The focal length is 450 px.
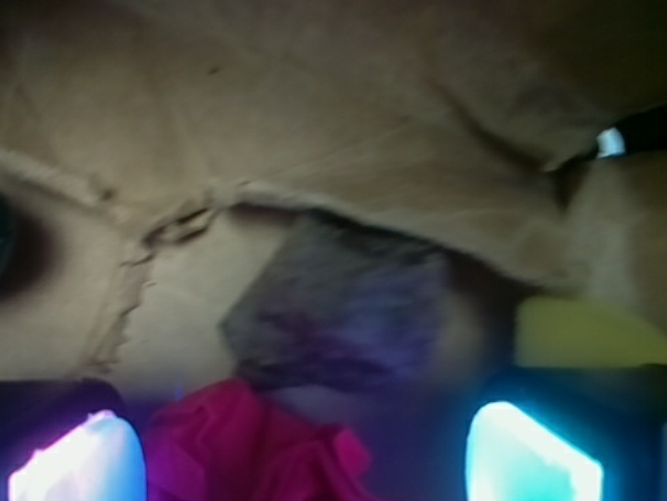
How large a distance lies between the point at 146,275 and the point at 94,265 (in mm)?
11

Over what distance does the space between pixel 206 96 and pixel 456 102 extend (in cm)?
6.0

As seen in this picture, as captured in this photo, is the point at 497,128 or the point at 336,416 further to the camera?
the point at 497,128

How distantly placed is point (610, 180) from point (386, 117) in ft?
0.180

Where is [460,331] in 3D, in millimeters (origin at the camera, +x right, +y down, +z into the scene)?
(28, 18, 102)

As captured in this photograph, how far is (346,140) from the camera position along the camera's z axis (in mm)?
110

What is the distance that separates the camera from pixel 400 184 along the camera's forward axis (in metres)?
0.104

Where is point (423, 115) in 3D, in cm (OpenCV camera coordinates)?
(2.3, -3.4, 11.6)

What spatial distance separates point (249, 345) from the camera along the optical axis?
79 millimetres

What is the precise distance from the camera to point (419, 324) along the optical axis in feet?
0.234

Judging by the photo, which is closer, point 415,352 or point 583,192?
point 415,352

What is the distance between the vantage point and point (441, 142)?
0.116m

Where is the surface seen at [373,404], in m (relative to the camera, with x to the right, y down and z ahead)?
(0.008, 0.031, 0.093)

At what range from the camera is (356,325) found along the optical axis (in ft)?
0.219

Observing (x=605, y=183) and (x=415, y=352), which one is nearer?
(x=415, y=352)

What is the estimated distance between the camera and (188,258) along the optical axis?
0.302ft

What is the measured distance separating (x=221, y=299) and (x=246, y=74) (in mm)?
55

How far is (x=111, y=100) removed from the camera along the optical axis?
9.6cm

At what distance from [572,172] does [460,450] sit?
2.80 inches

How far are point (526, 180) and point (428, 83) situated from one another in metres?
0.034

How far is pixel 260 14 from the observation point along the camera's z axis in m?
0.106
